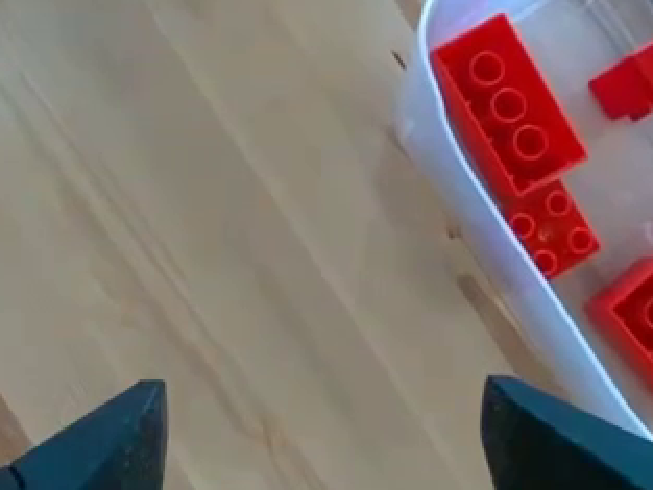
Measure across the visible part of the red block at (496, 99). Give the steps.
Real span: about 6.4 cm
Opposite edges: (459, 35), (545, 183)
Apparent span = sqrt((545 - 459)^2 + (183 - 35)^2) = 171 px
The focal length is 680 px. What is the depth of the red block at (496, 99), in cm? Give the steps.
Distance from the camera = focal length * real span / apparent span = 680 * 6.4 / 171 = 25.5 cm
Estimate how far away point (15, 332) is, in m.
0.27
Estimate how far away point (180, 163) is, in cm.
27.1
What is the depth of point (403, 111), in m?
0.28
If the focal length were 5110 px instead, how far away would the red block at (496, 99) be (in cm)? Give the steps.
Distance from the camera = focal length * real span / apparent span = 5110 * 6.4 / 171 = 191.3 cm
